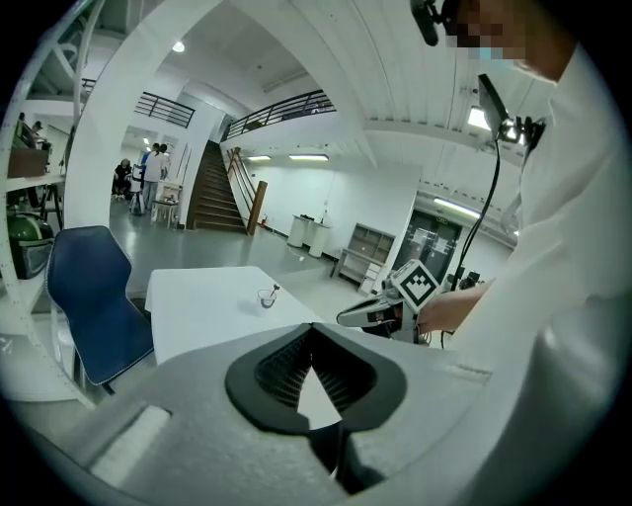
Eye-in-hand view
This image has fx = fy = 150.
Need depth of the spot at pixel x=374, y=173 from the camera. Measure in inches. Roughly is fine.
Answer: 127
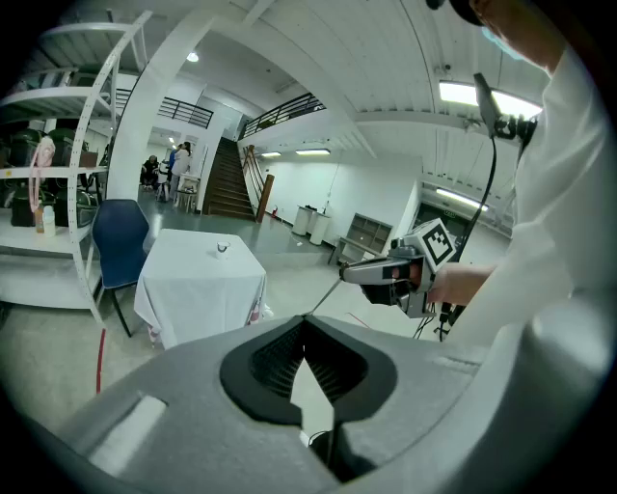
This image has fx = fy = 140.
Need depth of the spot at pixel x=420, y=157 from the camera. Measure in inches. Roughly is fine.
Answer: 97
